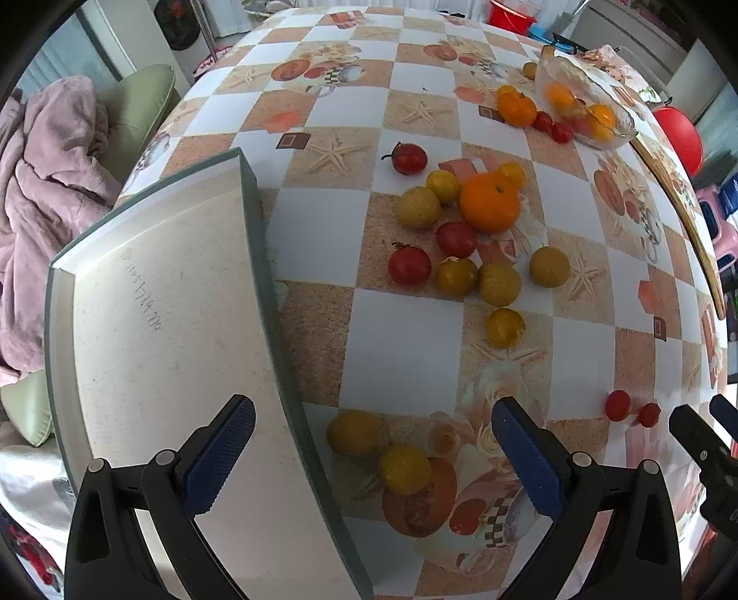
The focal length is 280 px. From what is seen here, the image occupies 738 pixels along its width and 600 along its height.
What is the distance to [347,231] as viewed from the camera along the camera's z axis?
166 mm

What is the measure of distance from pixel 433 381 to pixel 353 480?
0.070 metres

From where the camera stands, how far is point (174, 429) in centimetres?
13.3

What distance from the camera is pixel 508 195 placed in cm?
14.1

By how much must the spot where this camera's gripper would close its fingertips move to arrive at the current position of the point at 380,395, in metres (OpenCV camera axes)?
(0.005, 0.008, 0.016)

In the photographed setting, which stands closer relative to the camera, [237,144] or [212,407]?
[212,407]

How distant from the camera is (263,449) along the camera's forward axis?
135mm

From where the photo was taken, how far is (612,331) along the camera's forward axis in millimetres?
152

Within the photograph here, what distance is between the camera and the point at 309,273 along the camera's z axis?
160 millimetres

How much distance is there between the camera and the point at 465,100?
0.197 metres

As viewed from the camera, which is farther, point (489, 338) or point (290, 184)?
point (290, 184)

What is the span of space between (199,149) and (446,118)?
213mm

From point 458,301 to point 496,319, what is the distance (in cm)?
2.5

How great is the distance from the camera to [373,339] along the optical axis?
15.2 cm

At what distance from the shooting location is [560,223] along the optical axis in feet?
0.555

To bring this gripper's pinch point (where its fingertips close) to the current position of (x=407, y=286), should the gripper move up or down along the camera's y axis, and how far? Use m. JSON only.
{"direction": "up", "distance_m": 0.051}

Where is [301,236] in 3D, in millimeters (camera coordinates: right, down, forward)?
(-43, -48, 165)

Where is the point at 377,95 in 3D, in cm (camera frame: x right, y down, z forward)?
(0.5, -19.3, 19.6)

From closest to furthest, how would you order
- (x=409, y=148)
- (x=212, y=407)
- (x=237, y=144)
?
1. (x=212, y=407)
2. (x=409, y=148)
3. (x=237, y=144)

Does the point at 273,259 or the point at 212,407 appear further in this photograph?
the point at 273,259

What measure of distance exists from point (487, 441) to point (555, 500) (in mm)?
91

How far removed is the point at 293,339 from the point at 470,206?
0.125 m

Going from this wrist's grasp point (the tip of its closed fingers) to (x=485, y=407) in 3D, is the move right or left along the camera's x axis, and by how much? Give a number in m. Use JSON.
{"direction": "right", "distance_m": 0.063}

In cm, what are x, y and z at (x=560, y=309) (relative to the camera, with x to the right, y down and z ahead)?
(12.3, -0.4, 15.6)

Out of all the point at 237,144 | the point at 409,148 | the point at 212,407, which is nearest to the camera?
the point at 212,407

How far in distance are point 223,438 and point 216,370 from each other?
2.91 inches

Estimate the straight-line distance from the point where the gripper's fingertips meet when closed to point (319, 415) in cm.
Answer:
3.6
